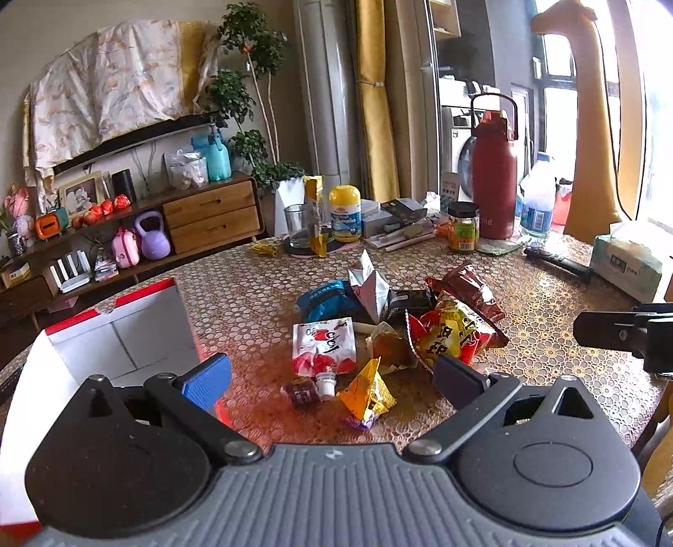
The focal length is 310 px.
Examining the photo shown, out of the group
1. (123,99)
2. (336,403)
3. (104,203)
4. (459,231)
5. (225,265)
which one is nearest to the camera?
(336,403)

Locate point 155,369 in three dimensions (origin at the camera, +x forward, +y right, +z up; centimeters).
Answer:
(34.5, -22.7, -11.4)

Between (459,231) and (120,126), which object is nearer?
(459,231)

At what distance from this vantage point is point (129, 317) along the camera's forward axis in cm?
31.5

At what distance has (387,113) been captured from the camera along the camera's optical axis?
150.7 centimetres

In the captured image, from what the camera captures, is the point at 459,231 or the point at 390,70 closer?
the point at 459,231

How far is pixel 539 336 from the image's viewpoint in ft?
1.072

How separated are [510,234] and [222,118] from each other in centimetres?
150.4

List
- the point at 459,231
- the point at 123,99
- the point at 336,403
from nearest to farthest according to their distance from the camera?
the point at 336,403 → the point at 459,231 → the point at 123,99

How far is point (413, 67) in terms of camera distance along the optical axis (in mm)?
1305

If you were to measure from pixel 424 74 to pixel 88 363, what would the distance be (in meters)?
1.703

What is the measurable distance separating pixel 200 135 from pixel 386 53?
113.4 cm

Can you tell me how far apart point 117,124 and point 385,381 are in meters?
1.754

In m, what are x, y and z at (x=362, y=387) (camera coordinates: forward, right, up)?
(0.259, 0.025, -0.092)

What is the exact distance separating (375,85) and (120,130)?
1373 millimetres

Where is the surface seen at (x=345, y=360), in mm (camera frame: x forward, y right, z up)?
(318, 12, -83)

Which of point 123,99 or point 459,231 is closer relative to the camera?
point 459,231

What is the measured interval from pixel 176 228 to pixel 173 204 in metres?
0.126

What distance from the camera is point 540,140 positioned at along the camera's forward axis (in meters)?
2.059

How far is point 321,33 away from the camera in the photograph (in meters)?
1.278

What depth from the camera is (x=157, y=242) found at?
1439 mm

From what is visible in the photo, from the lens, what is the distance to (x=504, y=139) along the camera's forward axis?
1.584ft

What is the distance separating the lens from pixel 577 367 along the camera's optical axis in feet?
0.885
